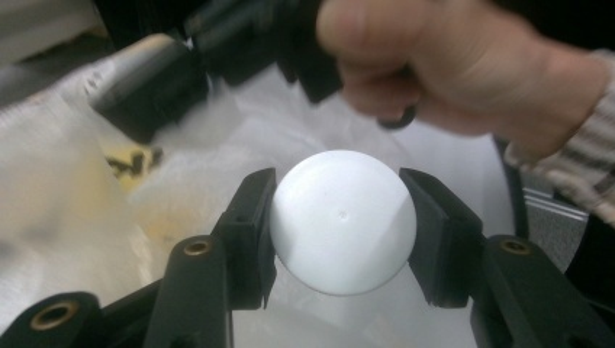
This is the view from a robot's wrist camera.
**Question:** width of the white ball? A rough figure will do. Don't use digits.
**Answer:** Thirty-five millimetres

